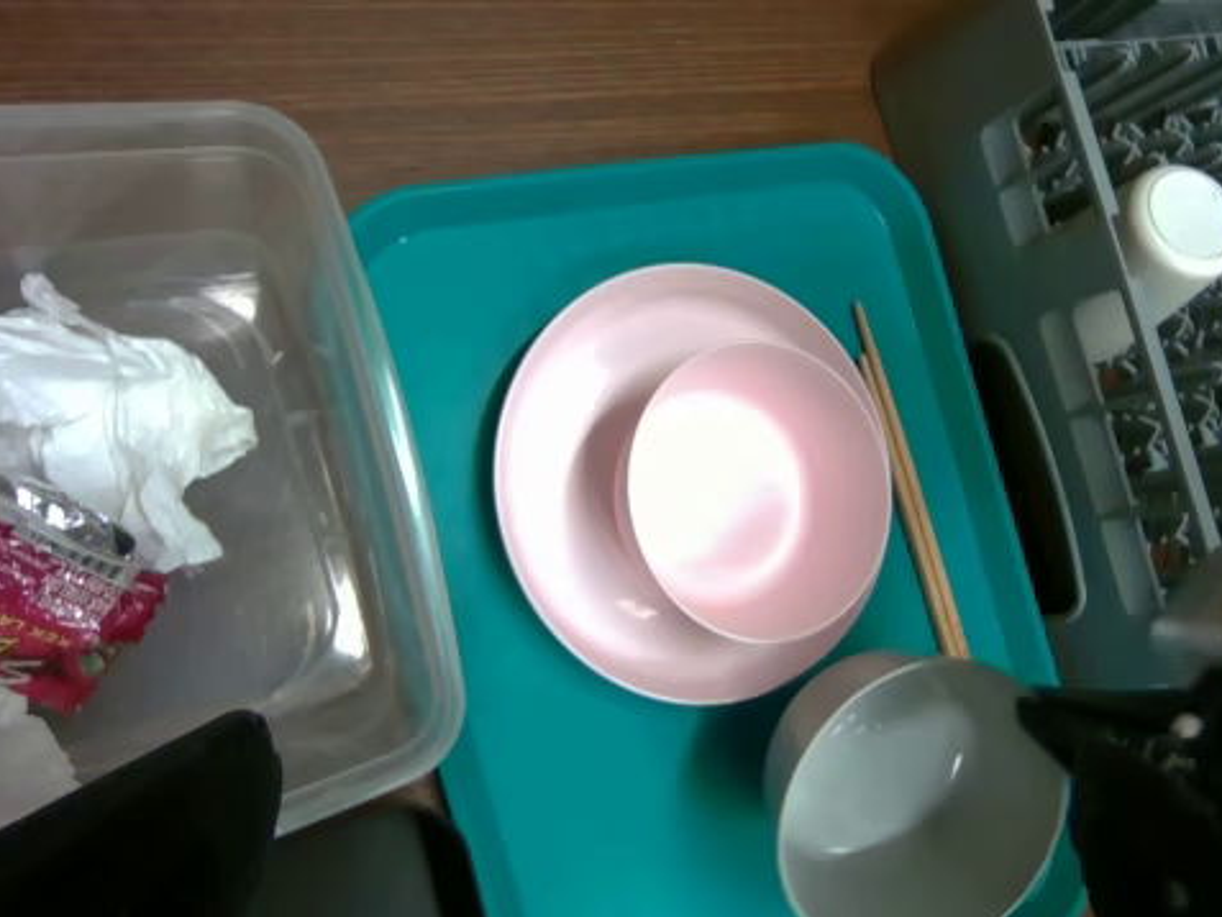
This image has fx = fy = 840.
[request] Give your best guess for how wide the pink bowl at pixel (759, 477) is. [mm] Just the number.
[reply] 113
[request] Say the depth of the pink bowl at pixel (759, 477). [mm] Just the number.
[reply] 378
